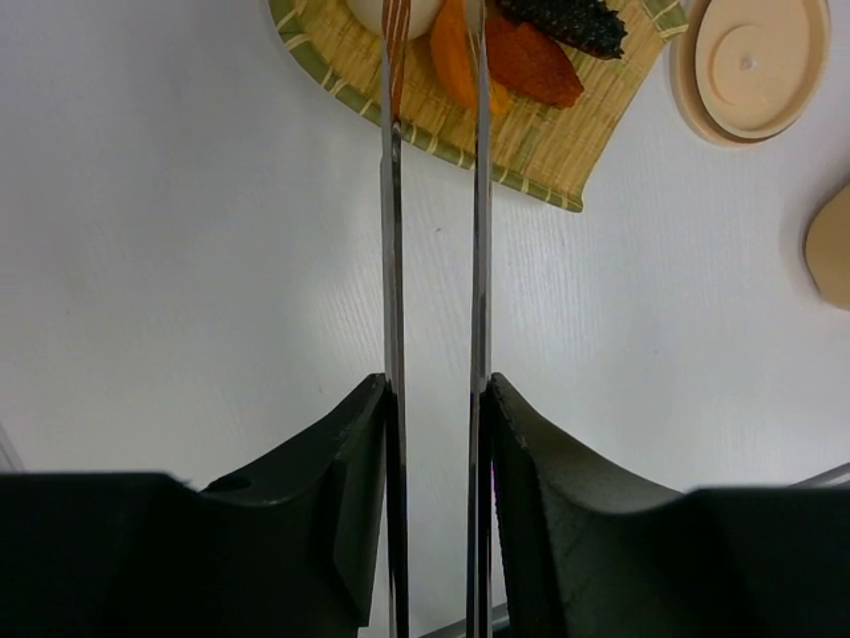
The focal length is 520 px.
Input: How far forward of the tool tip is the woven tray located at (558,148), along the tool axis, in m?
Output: Approximately 0.190 m
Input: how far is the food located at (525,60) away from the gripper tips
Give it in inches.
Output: Approximately 8.1 in
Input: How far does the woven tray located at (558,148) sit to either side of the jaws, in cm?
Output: 7.1 cm to the right
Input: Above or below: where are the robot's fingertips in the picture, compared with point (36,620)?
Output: Above
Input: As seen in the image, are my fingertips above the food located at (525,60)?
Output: No
